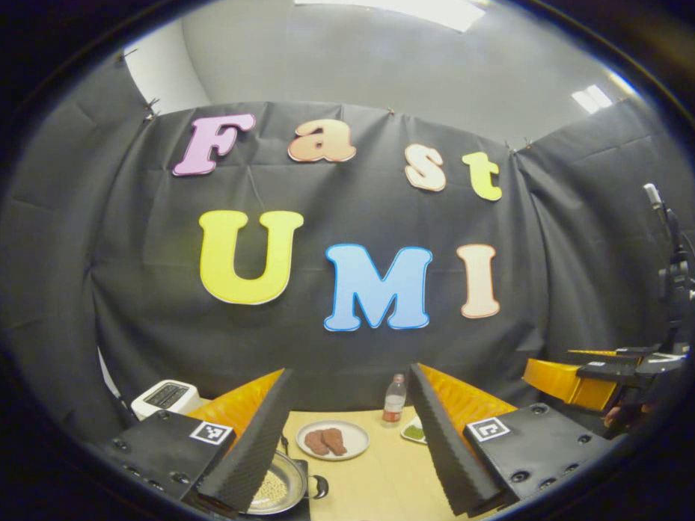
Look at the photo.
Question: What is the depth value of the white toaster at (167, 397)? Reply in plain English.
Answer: Depth: 39.4 cm.

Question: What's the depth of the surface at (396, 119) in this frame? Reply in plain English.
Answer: 83.4 cm from the camera.

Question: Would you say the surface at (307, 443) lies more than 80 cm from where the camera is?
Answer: no

